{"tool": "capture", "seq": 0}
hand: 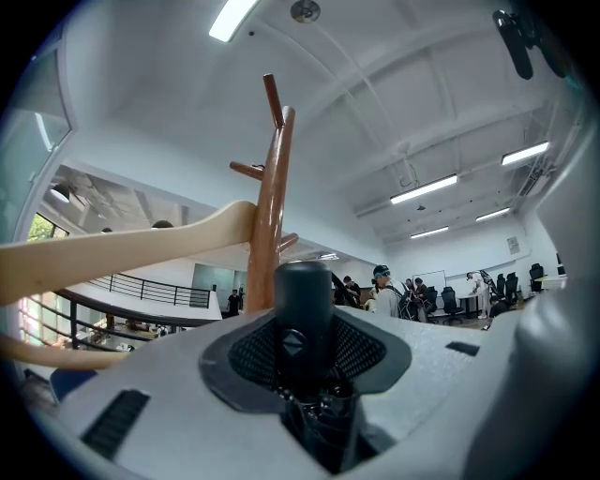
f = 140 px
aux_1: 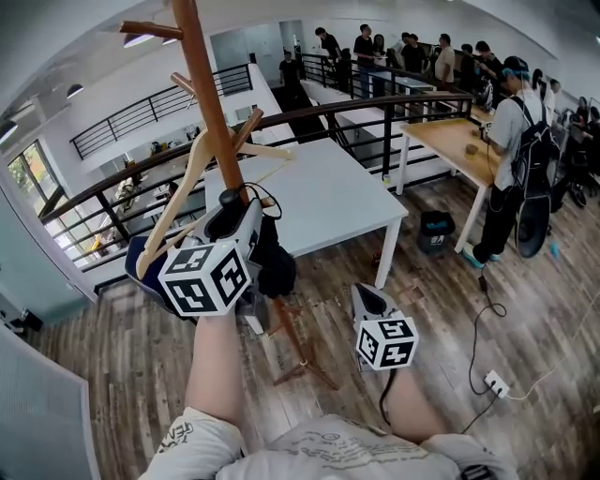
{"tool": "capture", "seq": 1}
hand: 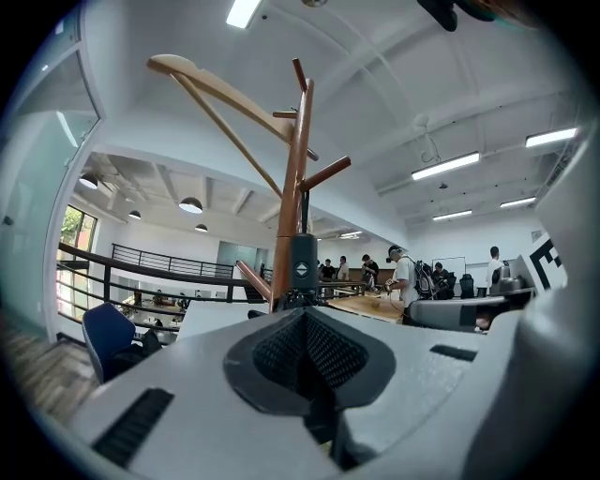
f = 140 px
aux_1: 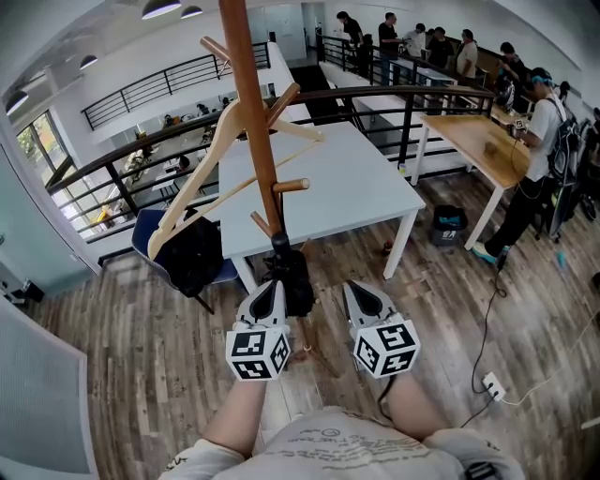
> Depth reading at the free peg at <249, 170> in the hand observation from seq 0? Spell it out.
nineteen centimetres
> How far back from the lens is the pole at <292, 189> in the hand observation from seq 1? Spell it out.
twenty-one centimetres
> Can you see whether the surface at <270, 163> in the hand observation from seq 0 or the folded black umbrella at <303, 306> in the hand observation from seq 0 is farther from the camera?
the surface at <270, 163> in the hand observation from seq 0
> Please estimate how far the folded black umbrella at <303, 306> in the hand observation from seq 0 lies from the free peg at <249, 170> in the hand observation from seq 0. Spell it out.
twenty centimetres
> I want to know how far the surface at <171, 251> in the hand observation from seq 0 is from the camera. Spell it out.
seven centimetres
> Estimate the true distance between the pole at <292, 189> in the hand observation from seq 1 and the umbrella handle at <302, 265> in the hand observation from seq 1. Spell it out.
twelve centimetres
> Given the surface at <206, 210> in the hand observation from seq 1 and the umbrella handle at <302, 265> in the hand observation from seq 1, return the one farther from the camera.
the surface at <206, 210> in the hand observation from seq 1
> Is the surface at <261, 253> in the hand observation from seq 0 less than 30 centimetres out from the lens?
yes
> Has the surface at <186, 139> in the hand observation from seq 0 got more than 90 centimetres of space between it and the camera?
yes
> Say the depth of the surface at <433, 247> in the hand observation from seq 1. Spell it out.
four hundred one centimetres
